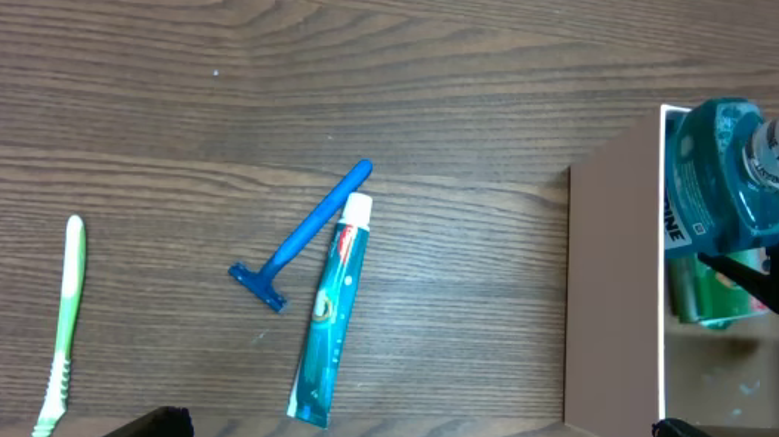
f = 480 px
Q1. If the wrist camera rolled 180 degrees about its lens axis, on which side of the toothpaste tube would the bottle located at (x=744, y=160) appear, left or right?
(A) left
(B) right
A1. A

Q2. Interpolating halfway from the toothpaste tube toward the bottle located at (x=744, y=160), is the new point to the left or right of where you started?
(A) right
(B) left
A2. A

